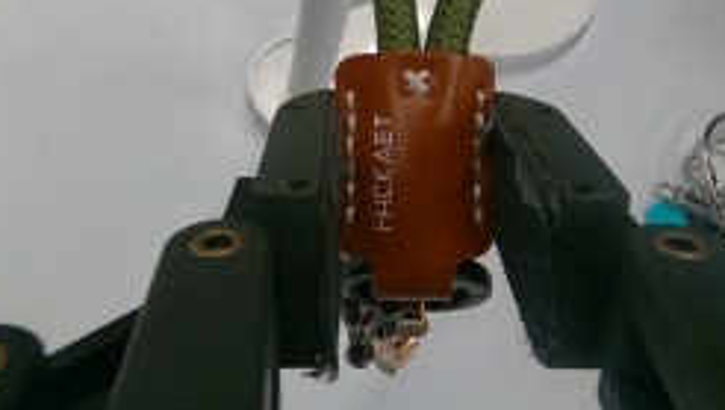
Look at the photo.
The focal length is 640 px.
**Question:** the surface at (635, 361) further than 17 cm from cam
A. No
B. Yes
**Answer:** A

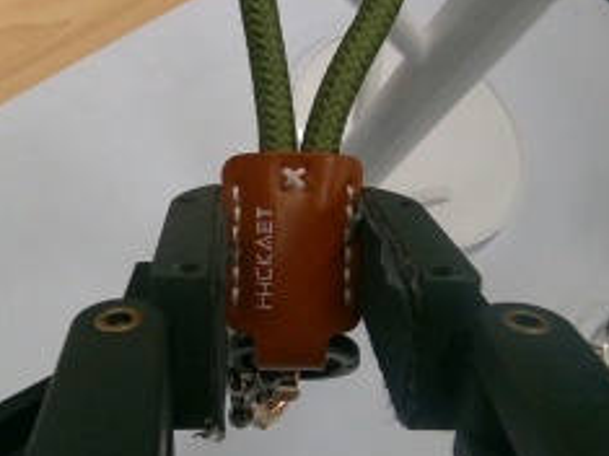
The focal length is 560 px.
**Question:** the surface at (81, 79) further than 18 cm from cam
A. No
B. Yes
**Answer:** B

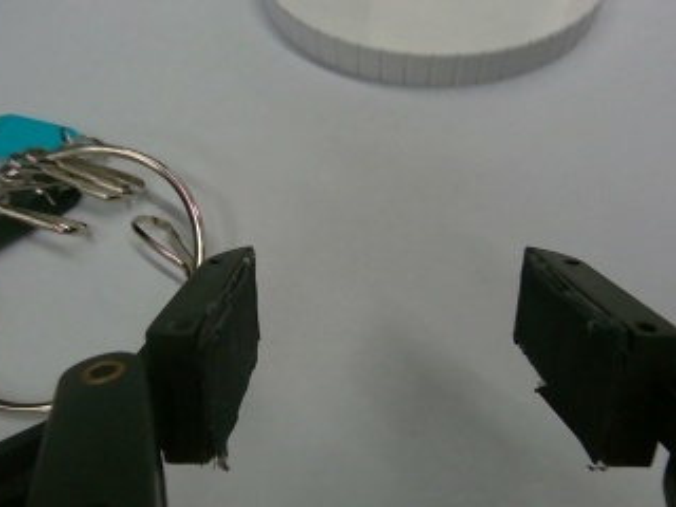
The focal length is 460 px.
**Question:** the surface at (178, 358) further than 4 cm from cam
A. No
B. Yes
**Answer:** B

